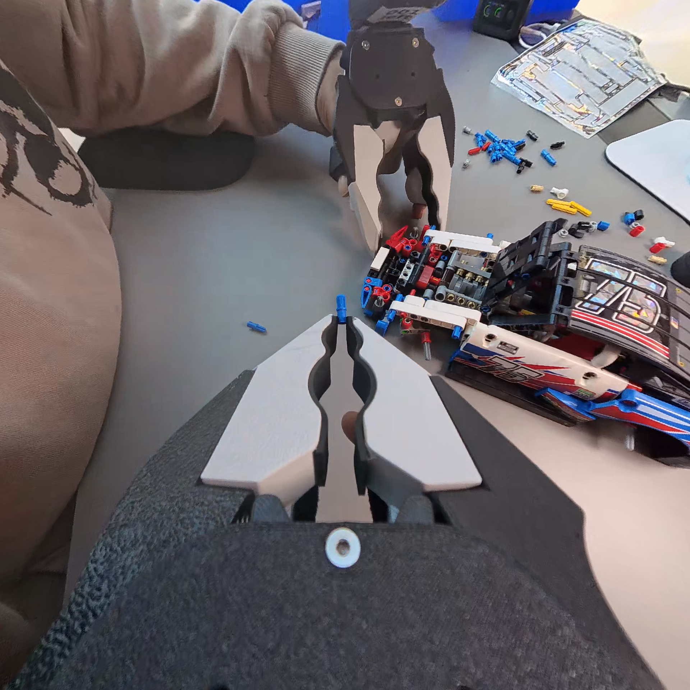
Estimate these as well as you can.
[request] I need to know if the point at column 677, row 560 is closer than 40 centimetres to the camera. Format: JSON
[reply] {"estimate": true}
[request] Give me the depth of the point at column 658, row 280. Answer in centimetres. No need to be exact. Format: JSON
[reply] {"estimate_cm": 19}
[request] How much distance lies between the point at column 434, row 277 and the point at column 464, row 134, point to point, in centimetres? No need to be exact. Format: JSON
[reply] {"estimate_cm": 26}
